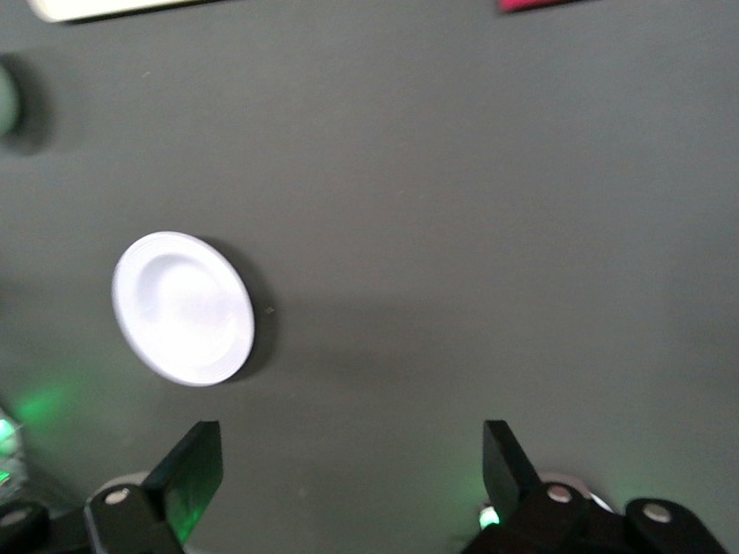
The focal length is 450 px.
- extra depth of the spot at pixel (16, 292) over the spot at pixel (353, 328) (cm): 15.7
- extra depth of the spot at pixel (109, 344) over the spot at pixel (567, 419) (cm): 18.2
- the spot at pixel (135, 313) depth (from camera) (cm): 63.3
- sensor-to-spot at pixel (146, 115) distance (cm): 56.8
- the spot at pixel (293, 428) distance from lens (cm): 64.5
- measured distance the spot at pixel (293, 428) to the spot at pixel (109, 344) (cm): 32.9
